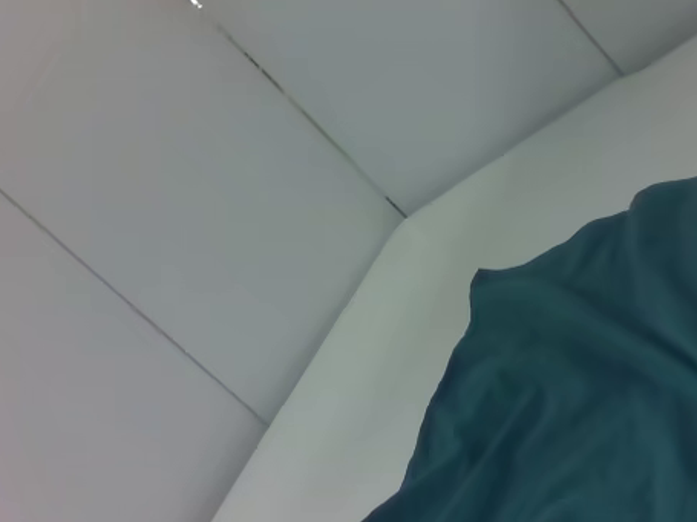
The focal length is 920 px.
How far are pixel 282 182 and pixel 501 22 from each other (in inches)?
13.68

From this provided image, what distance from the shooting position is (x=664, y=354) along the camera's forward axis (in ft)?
1.740

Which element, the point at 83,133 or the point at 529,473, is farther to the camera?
the point at 83,133

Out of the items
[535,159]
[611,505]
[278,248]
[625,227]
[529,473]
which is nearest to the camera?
[611,505]

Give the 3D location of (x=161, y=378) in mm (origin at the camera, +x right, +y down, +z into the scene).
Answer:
(-207, 131, 1029)

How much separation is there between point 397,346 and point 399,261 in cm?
24.6

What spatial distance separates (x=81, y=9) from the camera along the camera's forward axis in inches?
43.86

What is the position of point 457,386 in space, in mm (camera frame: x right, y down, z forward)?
(85, 98, 721)

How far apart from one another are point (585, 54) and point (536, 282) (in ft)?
1.236

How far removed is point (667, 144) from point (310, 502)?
431 mm

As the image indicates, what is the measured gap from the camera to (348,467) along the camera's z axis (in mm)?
796

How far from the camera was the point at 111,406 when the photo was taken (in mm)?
988

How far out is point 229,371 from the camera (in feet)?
3.535

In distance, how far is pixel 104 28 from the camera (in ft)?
3.691

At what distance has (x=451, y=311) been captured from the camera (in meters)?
0.883

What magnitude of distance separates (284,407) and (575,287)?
1.587ft

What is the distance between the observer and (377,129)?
47.66 inches

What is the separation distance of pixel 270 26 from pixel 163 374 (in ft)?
1.502

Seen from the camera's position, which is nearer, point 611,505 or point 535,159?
point 611,505

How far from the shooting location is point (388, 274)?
3.767ft

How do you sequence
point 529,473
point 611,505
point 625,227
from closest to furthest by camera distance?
point 611,505 → point 529,473 → point 625,227

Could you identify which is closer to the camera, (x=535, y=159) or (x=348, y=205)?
(x=535, y=159)

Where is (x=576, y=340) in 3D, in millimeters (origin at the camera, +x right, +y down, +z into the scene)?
(154, 54, 625)
